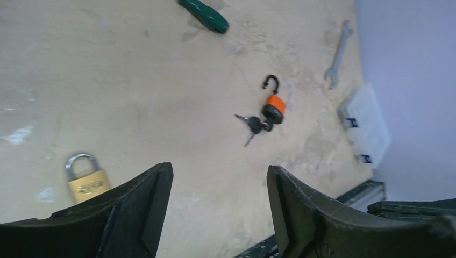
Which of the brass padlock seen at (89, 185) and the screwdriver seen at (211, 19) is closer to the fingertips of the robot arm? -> The brass padlock.
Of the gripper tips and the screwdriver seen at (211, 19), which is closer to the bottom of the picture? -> The gripper tips.
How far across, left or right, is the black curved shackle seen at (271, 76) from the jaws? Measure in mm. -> Right by 87 mm.
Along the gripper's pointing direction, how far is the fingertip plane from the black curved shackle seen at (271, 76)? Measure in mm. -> 302 mm.
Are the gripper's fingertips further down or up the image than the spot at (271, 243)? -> Up.
